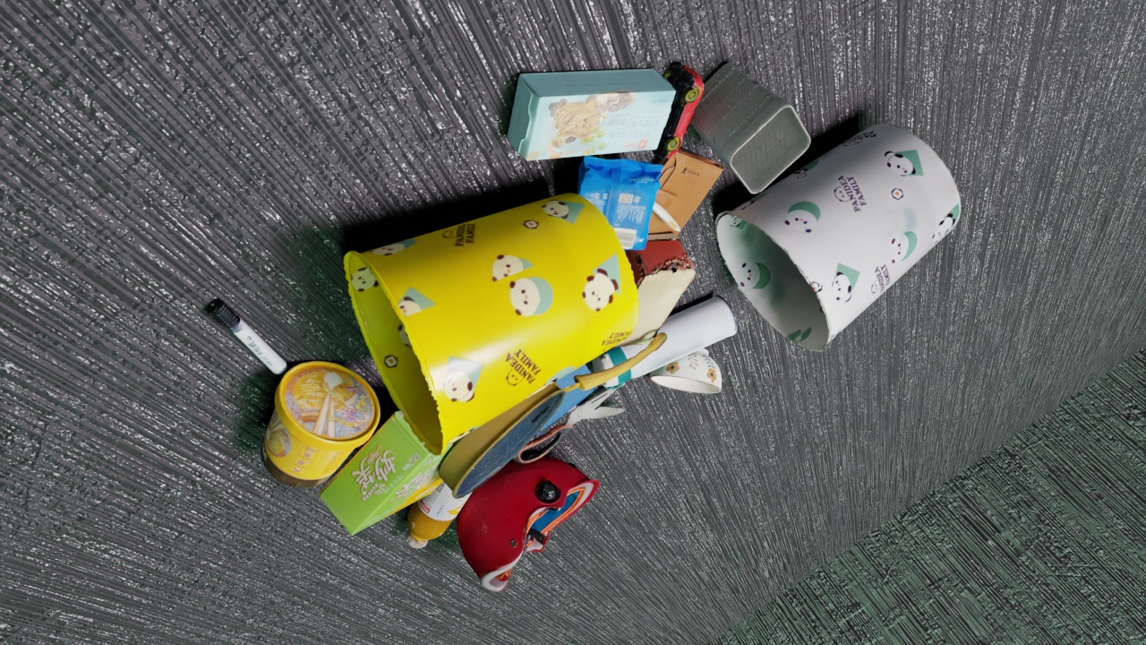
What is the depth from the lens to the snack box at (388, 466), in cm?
106.2
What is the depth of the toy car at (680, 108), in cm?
93.2
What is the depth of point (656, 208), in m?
0.972
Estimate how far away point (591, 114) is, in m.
0.847
